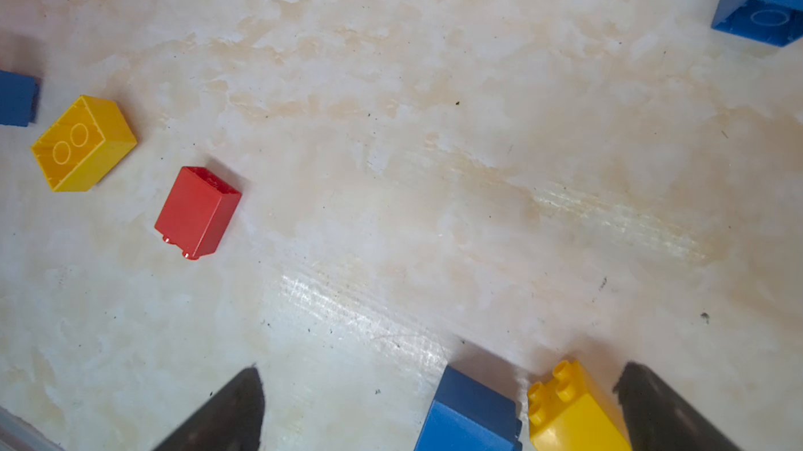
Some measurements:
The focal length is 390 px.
Should the blue lego located at (3, 104) go left or right if it is to be horizontally centred in this photo? right
To line up with the binned yellow brick located at (87, 140), does the gripper go right or left? left
